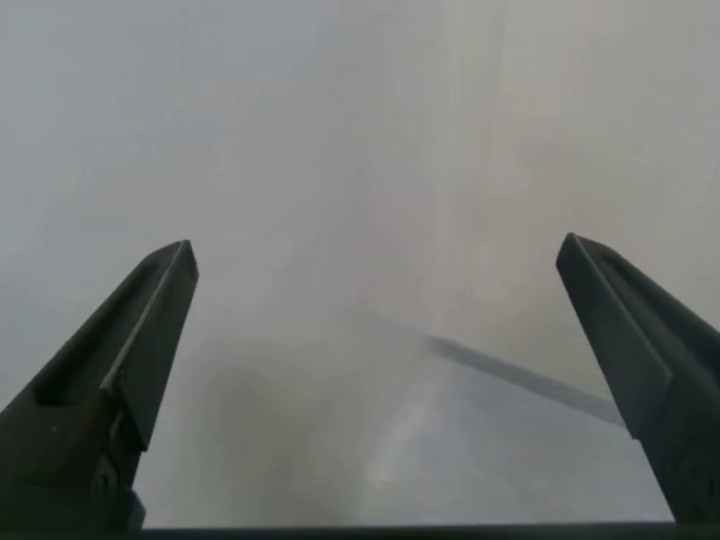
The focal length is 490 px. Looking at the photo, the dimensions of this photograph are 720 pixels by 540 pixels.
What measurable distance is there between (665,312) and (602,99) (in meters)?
0.40

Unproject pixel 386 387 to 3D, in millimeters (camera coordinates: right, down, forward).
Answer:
(29, 137, 568)

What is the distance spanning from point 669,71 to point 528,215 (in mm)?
181

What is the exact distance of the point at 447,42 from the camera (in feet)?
1.35

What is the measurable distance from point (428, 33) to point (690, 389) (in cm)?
35.5

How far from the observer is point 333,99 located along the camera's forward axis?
0.32m

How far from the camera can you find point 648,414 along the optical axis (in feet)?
0.30

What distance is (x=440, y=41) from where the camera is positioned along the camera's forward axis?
0.40 m

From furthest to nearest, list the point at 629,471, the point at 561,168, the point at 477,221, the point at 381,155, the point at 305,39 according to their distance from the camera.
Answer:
1. the point at 629,471
2. the point at 477,221
3. the point at 561,168
4. the point at 381,155
5. the point at 305,39

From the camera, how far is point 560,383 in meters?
0.66

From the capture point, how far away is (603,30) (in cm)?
40.5

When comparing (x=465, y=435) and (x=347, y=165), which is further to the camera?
(x=465, y=435)

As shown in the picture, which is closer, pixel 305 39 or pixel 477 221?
pixel 305 39

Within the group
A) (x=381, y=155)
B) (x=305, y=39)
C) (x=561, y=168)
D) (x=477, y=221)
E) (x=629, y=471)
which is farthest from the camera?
(x=629, y=471)

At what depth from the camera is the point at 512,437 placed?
74.2cm

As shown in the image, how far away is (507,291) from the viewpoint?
1.995 feet

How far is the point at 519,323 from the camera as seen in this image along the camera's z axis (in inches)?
24.81

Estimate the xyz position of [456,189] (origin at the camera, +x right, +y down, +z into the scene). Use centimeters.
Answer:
(10.5, -8.8, 54.7)

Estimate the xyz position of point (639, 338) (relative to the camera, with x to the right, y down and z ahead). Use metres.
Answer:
(0.054, 0.013, 0.097)

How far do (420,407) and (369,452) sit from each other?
0.14 m

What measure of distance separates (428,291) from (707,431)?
49.5cm

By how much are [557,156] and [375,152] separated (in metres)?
0.21

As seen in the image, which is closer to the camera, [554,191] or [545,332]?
[554,191]
